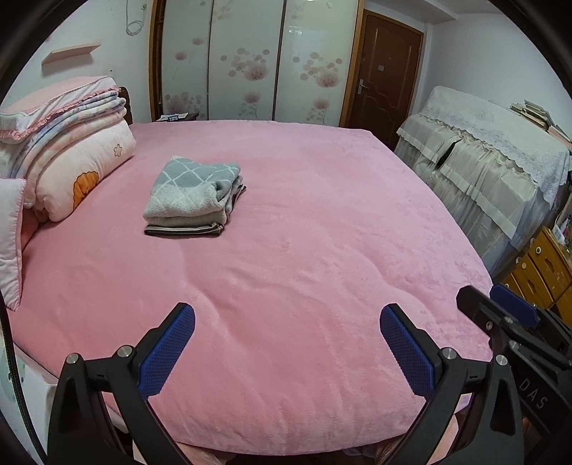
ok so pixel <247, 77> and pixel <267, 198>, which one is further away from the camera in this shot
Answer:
Pixel <247, 77>.
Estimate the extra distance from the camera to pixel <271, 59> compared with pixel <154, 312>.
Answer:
1.2 m.
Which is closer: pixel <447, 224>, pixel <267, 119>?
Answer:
Pixel <447, 224>.
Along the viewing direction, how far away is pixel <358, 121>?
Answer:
2.5 m.
